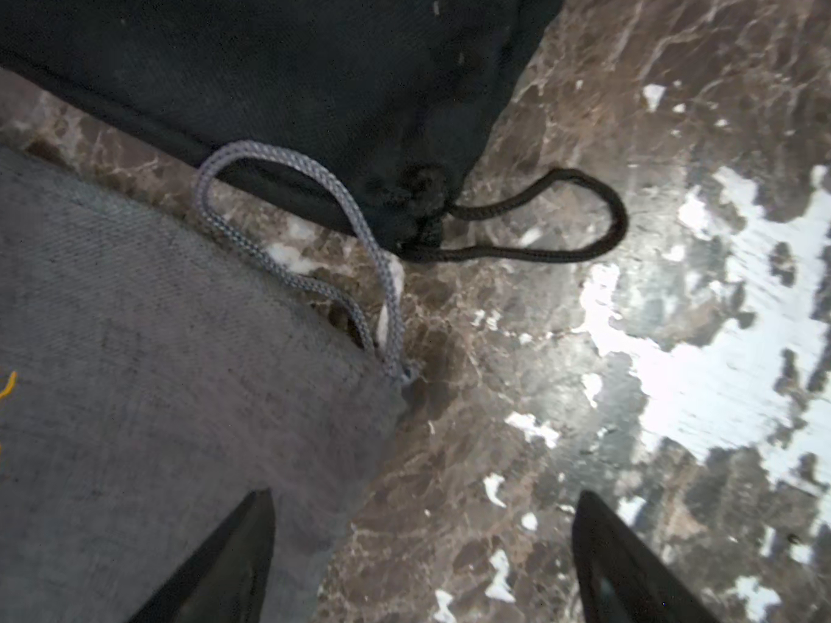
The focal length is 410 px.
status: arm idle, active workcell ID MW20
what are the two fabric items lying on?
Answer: a brown and white marbled surface
Give the end-effector-frame move to the grey pouch at x=38, y=388, all three parts. In cm, please. Answer in a sentence.
Answer: Along the gripper's own axes, the grey pouch at x=38, y=388 is offset from the fingertips by 10.8cm to the left, 1.0cm up and 2.8cm forward.
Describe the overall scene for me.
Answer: Two pieces of fabric, one grey and one black, lie on a shiny brown marbled surface with white patches. Each has a loop of cord at its corner, and the grey one has a bit of yellow at the left edge. Two dark, blurry gripper fingers show at the bottom of the view.
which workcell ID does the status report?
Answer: The active workcell ID is MW20.
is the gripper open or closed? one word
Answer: Open
